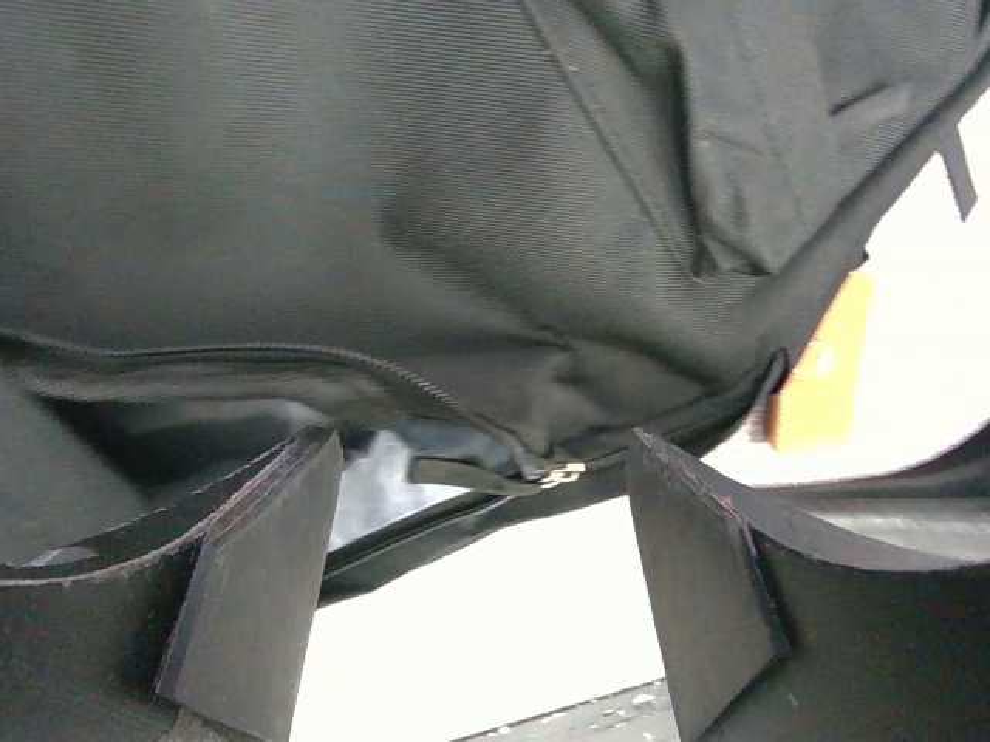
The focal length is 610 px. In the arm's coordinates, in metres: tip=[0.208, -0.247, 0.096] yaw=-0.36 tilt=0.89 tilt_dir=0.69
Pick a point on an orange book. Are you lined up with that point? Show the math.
Orange book: at (812, 410)
Spot straight below the gripper: (383, 406)
Offset right in the picture ≈ 0.258 m
Offset up in the picture ≈ -0.027 m
Picture right, in the arm's axes = (cos(yaw), sin(yaw)) = (cos(-0.36), sin(-0.36)) = (0.936, -0.352)
Picture up, in the arm's axes = (-sin(yaw), cos(yaw)) = (0.352, 0.936)
Move = offset right × picture right + offset up × picture up = 0.258 × (0.936, -0.352) + (-0.027) × (0.352, 0.936) = (0.232, -0.116) m
Goal = tip + move = (0.208, -0.247) + (0.232, -0.116) = (0.440, -0.363) m
Length of the move = √(0.232² + (-0.116)²) = 0.259 m
Lined up (within 0.02 m)? 0.259 ≥ 0.02, so no
